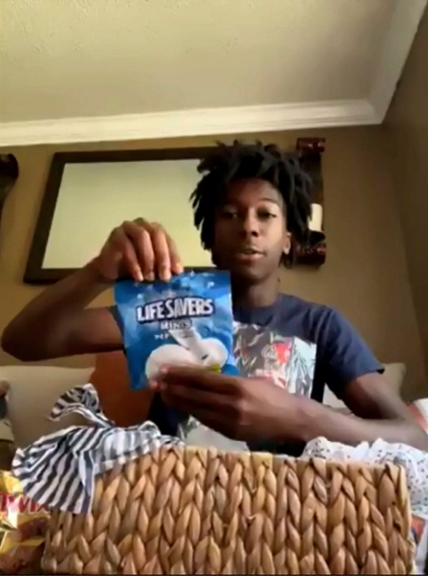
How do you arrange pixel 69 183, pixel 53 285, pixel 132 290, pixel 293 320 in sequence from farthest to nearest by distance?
pixel 69 183
pixel 293 320
pixel 53 285
pixel 132 290

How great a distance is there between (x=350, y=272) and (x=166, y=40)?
721 mm

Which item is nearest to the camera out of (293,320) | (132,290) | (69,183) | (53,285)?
(132,290)

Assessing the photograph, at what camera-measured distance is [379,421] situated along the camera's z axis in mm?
894

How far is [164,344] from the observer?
77cm

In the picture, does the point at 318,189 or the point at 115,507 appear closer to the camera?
the point at 115,507

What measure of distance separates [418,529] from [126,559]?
0.31 meters

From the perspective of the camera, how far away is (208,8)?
152cm

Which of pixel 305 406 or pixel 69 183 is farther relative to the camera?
pixel 69 183

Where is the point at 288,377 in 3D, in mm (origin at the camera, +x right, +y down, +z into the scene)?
(105, 127, 959)

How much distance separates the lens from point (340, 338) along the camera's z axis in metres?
1.06

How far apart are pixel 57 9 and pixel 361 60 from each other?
0.75m

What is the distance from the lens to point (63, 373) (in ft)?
4.66

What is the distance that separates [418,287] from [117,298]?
999 millimetres

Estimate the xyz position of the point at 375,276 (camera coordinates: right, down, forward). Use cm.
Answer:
(40, -3, 169)

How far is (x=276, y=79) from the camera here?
176 cm

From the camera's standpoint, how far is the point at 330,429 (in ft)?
2.61

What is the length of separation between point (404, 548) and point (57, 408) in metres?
0.45

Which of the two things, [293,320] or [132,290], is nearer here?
[132,290]

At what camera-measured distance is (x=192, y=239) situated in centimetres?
173

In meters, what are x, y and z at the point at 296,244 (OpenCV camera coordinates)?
(0.16, -0.08, 1.29)

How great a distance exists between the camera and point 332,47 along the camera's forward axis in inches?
65.1

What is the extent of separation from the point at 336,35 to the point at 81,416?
117 centimetres
